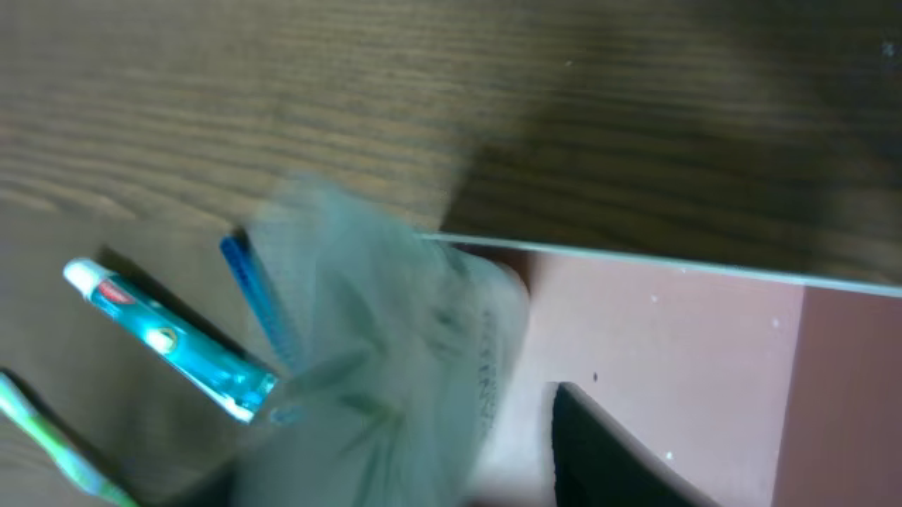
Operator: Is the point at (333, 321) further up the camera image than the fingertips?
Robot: yes
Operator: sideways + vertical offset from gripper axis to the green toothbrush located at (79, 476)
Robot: 240 mm to the left; 185 mm down
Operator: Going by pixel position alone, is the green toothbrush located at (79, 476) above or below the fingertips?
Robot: below
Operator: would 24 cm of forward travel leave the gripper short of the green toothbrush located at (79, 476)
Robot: no
